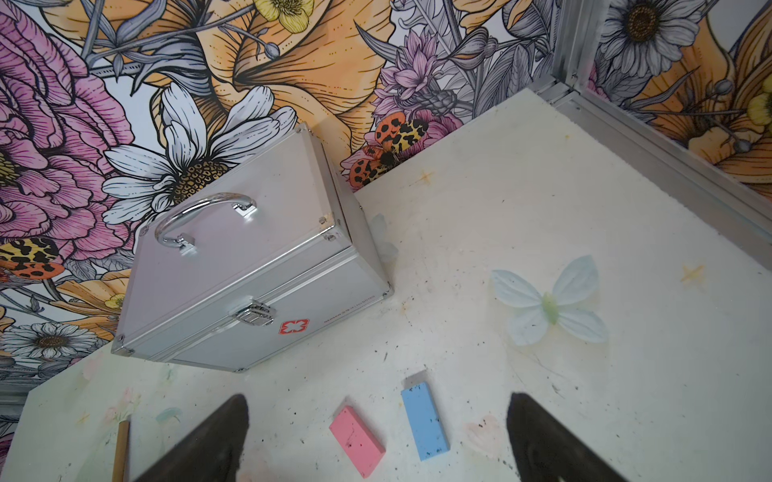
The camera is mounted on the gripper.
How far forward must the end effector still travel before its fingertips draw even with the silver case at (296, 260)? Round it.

15 centimetres.

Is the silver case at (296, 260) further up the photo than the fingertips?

Yep.

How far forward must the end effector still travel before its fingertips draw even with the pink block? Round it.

11 centimetres.

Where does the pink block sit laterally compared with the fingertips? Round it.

Left 2 centimetres.

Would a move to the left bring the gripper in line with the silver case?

Yep.

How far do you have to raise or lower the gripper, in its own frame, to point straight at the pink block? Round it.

Down 20 centimetres.

